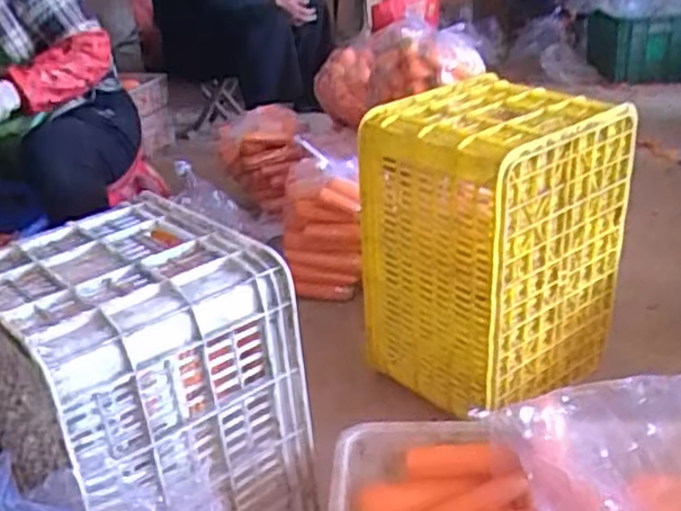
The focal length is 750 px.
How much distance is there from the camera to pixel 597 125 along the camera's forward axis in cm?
118.0

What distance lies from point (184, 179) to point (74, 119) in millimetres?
292

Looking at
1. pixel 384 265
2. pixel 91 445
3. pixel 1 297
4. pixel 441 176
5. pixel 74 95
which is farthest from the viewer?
pixel 74 95

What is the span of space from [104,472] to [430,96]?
2.851 ft

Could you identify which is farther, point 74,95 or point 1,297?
point 74,95

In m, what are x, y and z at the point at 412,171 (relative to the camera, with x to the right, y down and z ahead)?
(0.115, -0.133, 1.206)

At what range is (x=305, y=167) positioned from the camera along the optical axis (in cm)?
173.4

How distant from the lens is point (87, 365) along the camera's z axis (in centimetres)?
70.3

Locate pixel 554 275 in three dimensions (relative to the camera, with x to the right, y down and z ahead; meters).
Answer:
(0.351, 0.032, 1.248)

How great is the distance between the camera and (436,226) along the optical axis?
123.7 centimetres

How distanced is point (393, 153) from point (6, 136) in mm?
965

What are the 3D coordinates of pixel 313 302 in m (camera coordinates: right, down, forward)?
(-0.062, 0.108, 1.734)

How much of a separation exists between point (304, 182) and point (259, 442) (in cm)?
94.0

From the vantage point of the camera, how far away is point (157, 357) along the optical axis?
0.736 m

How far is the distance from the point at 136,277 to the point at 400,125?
582 millimetres

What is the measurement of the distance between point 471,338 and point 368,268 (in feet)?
0.754

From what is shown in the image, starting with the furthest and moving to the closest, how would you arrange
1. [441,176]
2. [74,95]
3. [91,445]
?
1. [74,95]
2. [441,176]
3. [91,445]

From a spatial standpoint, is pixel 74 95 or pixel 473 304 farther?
pixel 74 95

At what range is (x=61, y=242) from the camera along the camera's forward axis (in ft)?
3.013

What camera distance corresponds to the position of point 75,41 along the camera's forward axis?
158.5 cm

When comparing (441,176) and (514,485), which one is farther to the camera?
(441,176)

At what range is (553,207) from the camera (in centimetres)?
118.0

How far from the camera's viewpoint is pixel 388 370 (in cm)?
146.5
